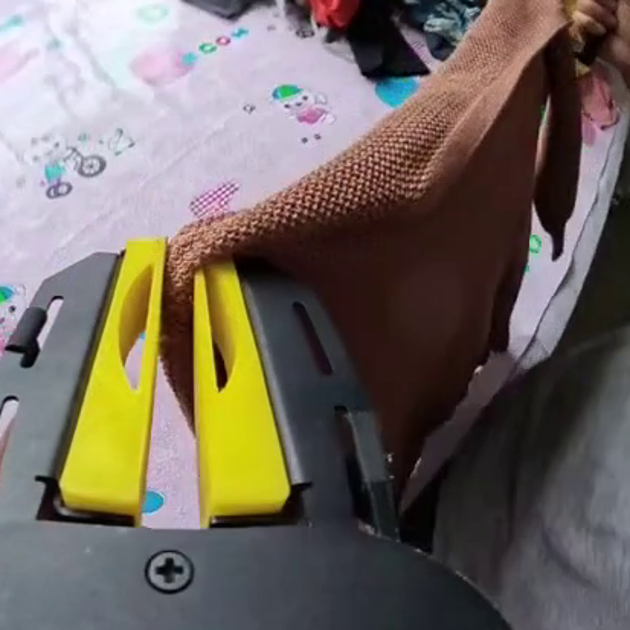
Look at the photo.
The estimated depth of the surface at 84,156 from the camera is 648 millimetres.
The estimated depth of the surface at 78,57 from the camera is 723 millimetres.
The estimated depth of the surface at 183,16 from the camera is 826 millimetres.
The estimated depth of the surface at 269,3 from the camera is 895 millimetres.
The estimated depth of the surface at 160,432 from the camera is 550 millimetres.
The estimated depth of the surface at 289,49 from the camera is 843 millimetres.
